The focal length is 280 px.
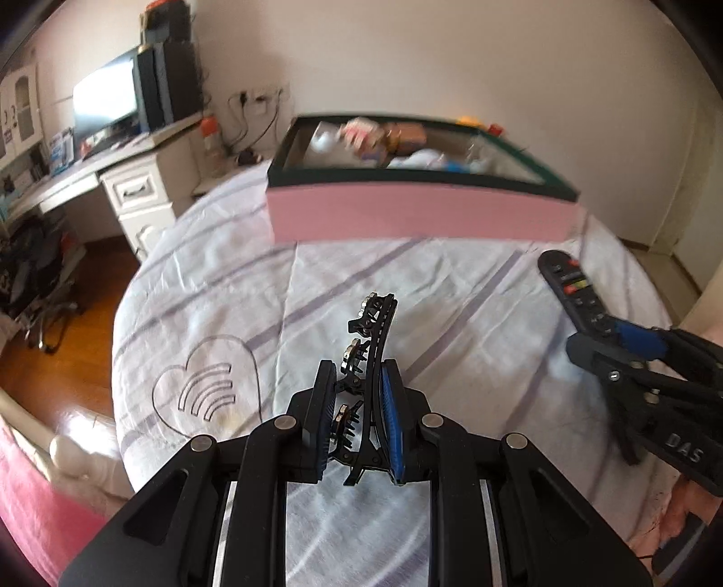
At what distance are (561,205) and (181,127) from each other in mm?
1128

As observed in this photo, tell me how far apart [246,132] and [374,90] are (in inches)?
24.30

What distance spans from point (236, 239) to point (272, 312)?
8.4cm

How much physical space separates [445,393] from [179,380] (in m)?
0.134

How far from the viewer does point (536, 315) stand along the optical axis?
0.157 metres

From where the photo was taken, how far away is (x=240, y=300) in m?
0.158

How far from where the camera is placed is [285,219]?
0.189m

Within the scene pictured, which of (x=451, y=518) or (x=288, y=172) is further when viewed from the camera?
(x=288, y=172)

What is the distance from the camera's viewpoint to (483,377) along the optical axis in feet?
0.420

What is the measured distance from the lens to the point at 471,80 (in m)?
0.925

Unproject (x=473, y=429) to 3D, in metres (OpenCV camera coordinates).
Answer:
(0.054, 0.060, 0.109)

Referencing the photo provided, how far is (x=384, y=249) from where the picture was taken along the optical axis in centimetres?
19.7

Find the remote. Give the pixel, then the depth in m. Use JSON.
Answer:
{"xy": [574, 289], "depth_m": 0.123}

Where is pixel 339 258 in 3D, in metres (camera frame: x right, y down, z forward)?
(-0.010, -0.027, 0.190)

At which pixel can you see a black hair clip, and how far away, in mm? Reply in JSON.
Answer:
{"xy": [373, 334], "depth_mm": 124}

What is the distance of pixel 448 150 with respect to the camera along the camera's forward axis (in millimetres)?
364

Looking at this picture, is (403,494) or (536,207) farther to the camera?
(536,207)

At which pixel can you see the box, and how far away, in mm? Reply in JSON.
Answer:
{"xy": [420, 217], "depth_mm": 197}

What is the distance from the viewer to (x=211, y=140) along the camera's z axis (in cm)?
84.4

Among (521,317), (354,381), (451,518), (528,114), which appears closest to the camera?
(451,518)
